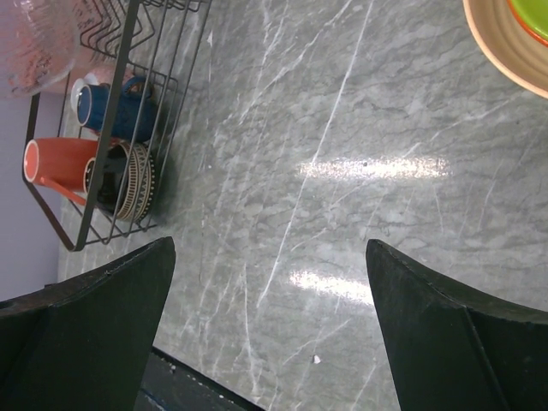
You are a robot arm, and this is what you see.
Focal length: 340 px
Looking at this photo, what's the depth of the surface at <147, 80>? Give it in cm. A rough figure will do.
36 cm

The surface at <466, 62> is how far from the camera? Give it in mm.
235 mm

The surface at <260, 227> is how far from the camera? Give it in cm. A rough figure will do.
35 cm

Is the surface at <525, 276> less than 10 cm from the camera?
no

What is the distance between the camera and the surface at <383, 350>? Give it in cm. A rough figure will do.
27 cm

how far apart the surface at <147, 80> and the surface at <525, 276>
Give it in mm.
382 mm

